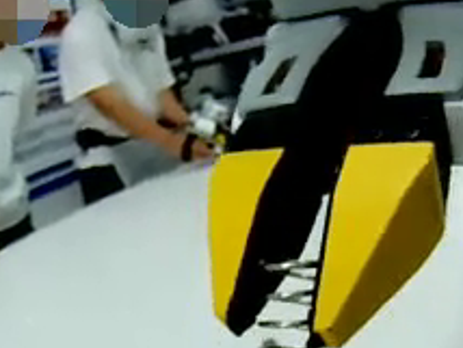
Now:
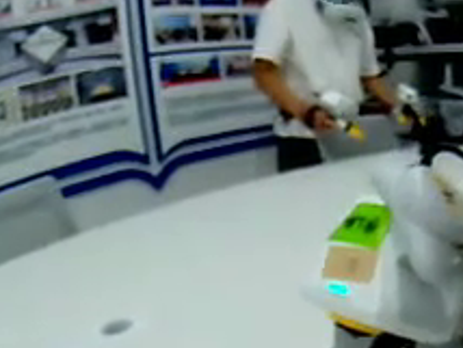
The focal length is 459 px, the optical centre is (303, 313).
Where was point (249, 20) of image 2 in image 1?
[45, 52]
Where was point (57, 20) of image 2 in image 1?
out of view
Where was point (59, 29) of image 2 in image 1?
out of view
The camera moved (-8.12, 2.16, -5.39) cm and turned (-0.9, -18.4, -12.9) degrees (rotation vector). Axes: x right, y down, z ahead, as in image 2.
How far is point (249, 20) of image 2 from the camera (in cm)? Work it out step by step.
Match in image 1: (45, 52)
Lens distortion: too large to triangulate
Depth ≈ 231.5 cm
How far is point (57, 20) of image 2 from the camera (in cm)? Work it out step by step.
Match in image 1: out of view, so can't triangulate
Depth ≈ 160.7 cm
